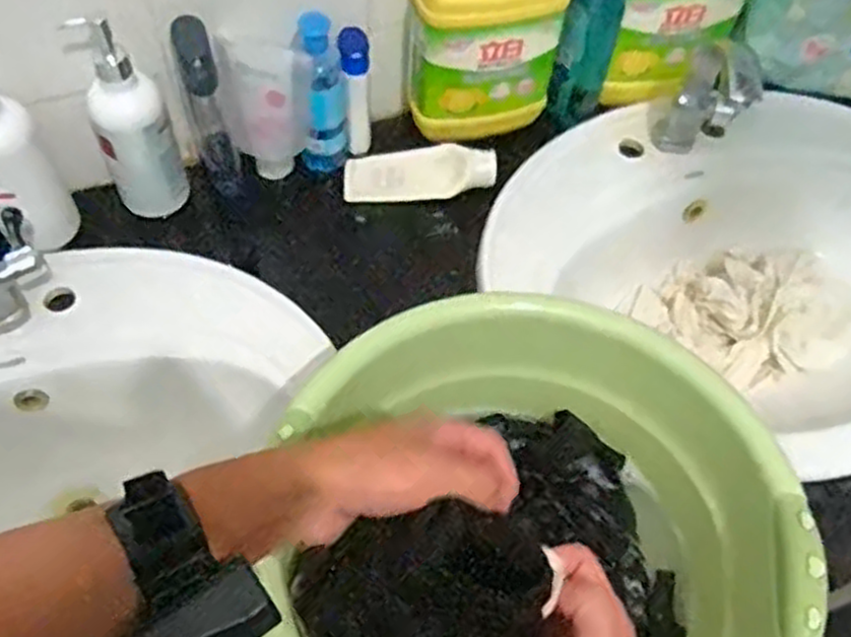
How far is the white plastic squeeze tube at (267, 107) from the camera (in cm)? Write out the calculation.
Opposite edges: (263, 39), (263, 179)
Physical size ≈ 13.6 cm
Size in the image = 179 - 39 = 140 px
Focal length ≈ 770 px
Depth = focal length · physical size / size in the image = 770 · 13.6 / 140 = 74.8 cm
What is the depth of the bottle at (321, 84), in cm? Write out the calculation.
Opposite edges: (317, 11), (327, 175)
Physical size ≈ 16.1 cm
Size in the image = √((327 - 317)² + (175 - 11)²) = 164 px
Depth = focal length · physical size / size in the image = 770 · 16.1 / 164 = 75.6 cm
